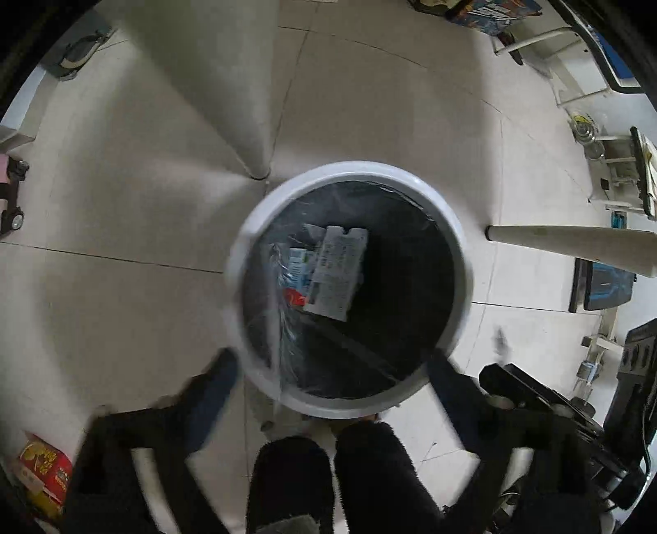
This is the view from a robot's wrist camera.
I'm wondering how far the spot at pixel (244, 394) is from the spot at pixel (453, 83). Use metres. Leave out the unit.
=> 0.955
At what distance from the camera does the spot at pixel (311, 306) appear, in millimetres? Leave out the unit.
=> 392
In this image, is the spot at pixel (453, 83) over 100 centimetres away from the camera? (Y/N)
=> N.
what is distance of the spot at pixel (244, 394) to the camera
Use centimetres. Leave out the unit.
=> 50.4
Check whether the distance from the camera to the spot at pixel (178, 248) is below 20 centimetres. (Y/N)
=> N.
